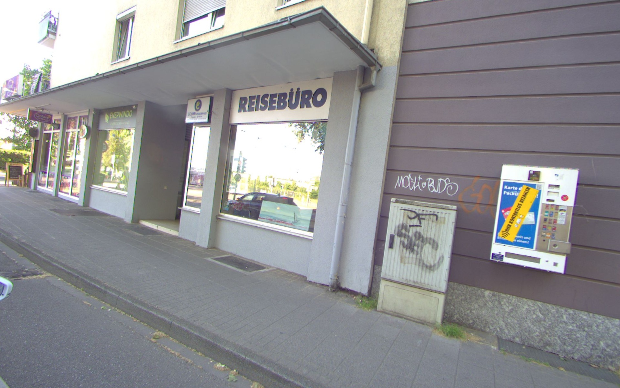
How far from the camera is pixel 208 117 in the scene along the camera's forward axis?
669 cm

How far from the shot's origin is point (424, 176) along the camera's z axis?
413cm

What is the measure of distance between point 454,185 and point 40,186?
17.1m

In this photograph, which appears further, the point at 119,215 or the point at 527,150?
the point at 119,215

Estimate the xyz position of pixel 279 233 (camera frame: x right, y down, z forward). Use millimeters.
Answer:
(-550, 520, 5543)

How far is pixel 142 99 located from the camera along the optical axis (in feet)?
27.1

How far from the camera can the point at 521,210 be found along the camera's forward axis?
3.38 m

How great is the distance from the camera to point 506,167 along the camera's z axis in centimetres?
347

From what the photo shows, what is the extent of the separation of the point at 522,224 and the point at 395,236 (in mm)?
1332

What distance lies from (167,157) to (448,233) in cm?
798

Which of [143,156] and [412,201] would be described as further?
[143,156]

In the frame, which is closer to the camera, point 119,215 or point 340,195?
point 340,195

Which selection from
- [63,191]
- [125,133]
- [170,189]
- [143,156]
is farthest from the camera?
[63,191]

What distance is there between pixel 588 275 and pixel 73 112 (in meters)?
14.8

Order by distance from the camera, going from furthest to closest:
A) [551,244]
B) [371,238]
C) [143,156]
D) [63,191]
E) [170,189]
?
[63,191] > [170,189] > [143,156] > [371,238] > [551,244]

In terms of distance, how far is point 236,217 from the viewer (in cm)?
631

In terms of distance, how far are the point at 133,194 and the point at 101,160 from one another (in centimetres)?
359

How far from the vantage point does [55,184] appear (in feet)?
41.0

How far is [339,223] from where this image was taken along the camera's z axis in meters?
4.51

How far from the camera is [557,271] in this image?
3.23 metres

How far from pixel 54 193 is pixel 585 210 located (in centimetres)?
1591

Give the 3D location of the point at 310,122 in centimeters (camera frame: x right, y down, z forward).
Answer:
(-2, -128, 532)

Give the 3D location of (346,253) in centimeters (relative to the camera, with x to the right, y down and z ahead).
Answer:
(50, 70, 455)
